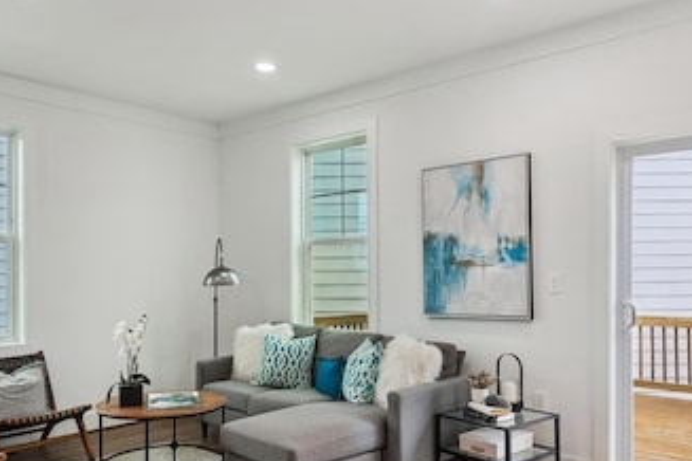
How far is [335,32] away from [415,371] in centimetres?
210

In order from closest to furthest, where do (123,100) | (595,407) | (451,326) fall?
1. (595,407)
2. (451,326)
3. (123,100)

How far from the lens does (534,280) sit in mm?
3756

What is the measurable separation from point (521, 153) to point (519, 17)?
0.78m

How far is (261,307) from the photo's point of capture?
214 inches

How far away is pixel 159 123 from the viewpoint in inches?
217

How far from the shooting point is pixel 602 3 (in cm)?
340

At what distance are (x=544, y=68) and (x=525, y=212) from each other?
87cm

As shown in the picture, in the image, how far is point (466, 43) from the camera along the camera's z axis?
3.97m

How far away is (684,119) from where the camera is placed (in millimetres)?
3261

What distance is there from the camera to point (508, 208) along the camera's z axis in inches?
152

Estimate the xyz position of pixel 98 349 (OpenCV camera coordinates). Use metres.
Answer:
(-2.03, 1.00, 4.92)

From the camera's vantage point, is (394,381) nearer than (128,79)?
Yes

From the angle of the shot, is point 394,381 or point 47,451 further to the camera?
point 47,451

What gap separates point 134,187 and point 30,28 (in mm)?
1750

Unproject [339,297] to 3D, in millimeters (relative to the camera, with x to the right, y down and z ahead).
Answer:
(-50, 574, 5050)

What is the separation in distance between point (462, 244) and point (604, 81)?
1.27m

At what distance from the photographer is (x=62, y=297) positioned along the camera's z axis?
4.75 m

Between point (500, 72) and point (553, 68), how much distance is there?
1.16 feet

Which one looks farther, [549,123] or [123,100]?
[123,100]

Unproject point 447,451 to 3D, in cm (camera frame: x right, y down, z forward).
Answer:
(61, 132, 349)

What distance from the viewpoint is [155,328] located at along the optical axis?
17.5ft

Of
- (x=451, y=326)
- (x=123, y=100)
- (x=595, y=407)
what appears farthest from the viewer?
(x=123, y=100)
